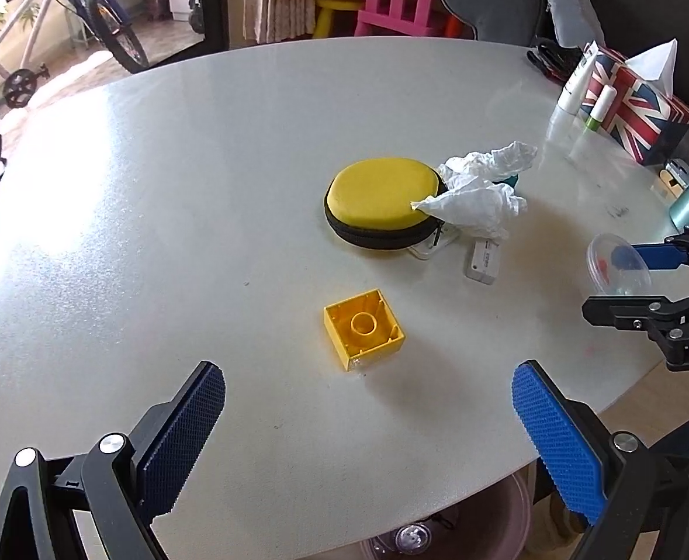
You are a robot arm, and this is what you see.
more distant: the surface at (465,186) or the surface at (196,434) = The surface at (465,186)
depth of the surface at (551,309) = 21.5 cm
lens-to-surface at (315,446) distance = 16.8 cm
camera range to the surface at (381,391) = 18.5 cm
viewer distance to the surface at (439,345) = 20.1 cm
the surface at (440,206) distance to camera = 19.4 cm
